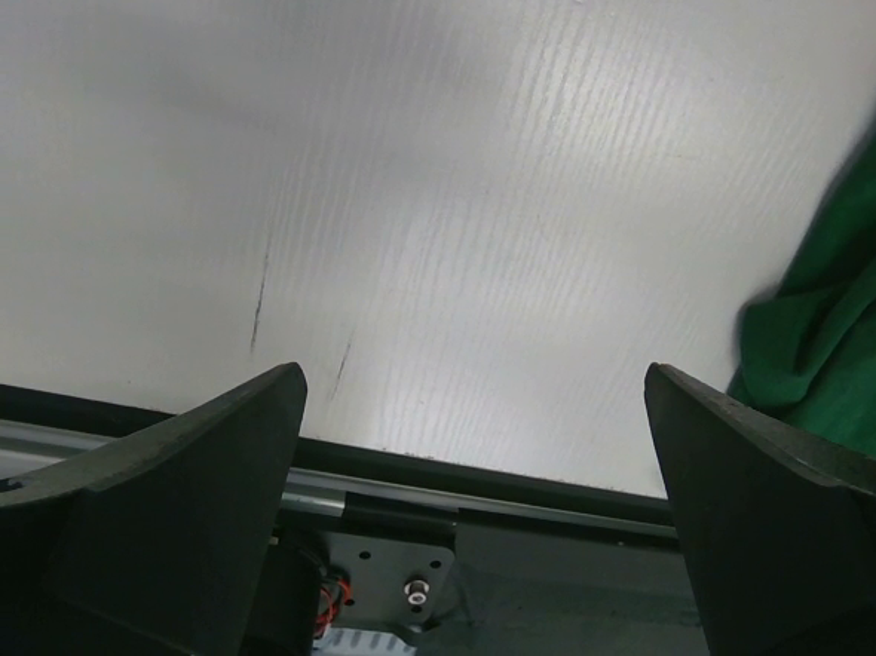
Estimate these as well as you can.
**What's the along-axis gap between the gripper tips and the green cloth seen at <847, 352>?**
About 6.9cm.

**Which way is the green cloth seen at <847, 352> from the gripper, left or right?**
Right.

